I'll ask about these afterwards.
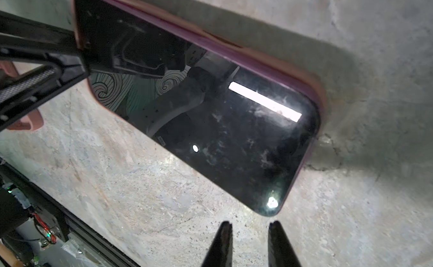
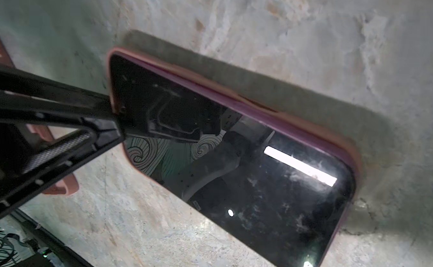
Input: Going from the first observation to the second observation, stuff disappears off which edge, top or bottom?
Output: bottom
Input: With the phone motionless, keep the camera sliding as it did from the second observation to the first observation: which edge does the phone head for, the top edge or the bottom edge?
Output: the top edge
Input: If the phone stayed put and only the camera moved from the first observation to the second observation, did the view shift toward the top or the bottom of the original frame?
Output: the top
